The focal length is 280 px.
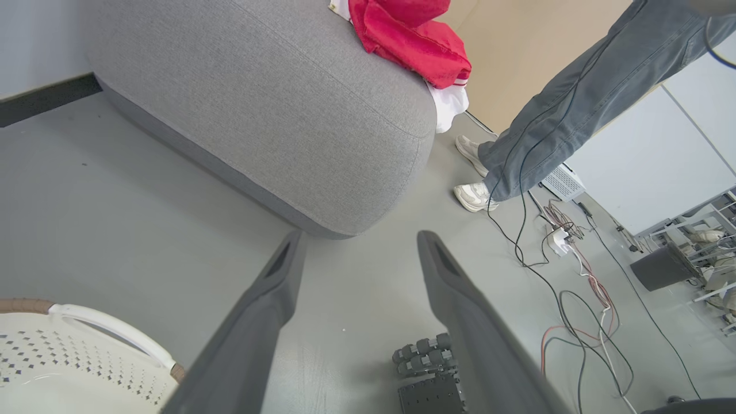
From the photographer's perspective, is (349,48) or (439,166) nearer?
(349,48)

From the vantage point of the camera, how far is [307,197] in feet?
1.508

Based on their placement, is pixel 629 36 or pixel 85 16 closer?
pixel 85 16

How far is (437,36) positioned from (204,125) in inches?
14.91

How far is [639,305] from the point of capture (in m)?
1.480

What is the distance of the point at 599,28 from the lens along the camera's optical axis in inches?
54.65

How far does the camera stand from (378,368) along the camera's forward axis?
1.670 ft

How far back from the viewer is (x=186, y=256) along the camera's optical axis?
450 millimetres

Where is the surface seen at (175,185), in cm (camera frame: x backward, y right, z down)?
(-51.0, -34.8, -2.7)

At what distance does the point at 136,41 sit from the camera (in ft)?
1.193

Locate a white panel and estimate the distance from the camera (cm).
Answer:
(650, 173), 191.6 cm

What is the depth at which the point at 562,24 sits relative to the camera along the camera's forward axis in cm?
142.7

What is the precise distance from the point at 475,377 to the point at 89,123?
69.9cm

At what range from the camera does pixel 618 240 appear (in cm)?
204.9

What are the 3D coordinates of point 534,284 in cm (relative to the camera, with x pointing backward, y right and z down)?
(-98.9, 59.2, 29.9)

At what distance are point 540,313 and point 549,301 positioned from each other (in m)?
0.113

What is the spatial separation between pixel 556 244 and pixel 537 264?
229 mm

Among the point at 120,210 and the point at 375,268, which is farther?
the point at 375,268
